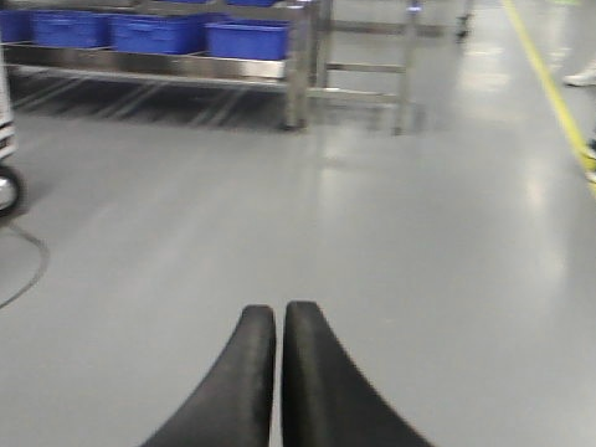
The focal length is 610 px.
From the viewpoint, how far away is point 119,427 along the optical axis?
51.61 inches

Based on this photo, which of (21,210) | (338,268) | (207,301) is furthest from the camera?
(21,210)

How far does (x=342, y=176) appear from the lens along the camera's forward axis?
8.156 feet

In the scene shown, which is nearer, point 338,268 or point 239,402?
point 239,402

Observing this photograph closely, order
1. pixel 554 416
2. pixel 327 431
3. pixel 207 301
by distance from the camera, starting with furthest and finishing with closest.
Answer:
pixel 207 301 → pixel 554 416 → pixel 327 431

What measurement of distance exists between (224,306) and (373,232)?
63.3 centimetres

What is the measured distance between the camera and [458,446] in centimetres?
130.3

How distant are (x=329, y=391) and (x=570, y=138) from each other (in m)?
3.162

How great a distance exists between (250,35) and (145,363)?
5.535ft

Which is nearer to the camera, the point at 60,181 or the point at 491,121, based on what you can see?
the point at 60,181

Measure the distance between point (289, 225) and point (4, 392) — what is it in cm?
103.6

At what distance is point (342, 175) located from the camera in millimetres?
2499

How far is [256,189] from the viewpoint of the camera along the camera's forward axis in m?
2.373

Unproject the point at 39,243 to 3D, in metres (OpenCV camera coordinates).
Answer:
(-0.833, 0.065, 1.965)

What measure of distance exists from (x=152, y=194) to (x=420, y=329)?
3.848 ft

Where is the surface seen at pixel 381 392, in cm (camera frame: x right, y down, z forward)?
(19.1, 38.5, 142.7)

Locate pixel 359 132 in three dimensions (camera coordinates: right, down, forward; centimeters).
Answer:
(30.0, -44.5, 296.5)

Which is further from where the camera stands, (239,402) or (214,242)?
(214,242)

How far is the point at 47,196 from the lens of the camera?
2.280 m

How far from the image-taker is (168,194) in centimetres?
231.3

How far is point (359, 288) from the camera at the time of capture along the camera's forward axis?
1.788 metres

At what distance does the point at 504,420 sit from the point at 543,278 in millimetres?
625

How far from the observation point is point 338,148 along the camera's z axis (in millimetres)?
2772
